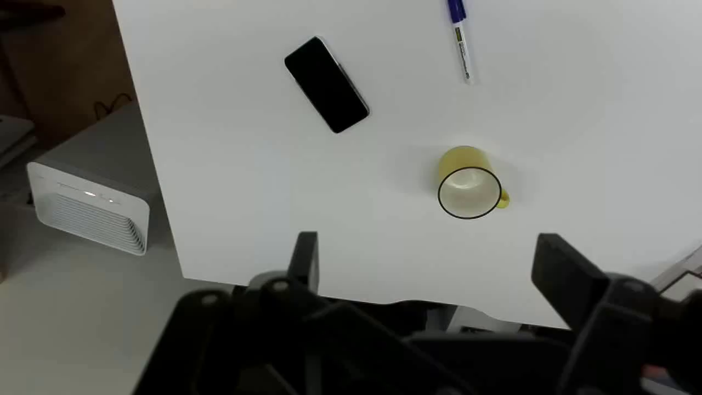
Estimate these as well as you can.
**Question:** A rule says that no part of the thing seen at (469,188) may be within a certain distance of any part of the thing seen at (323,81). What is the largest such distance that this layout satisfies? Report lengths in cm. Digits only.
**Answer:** 13.8

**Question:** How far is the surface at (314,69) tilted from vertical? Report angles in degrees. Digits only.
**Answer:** 89

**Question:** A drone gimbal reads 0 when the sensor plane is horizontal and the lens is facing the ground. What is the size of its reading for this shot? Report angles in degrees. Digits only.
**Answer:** 34

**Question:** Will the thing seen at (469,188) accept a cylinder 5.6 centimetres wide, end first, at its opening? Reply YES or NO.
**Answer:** YES.

